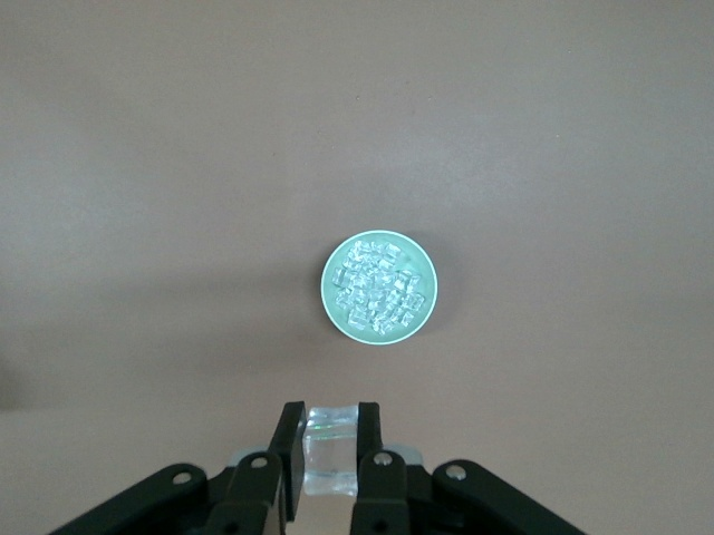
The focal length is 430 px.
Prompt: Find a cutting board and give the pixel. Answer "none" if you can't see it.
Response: none

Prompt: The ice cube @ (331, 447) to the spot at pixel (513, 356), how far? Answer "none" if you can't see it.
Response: 0.471m

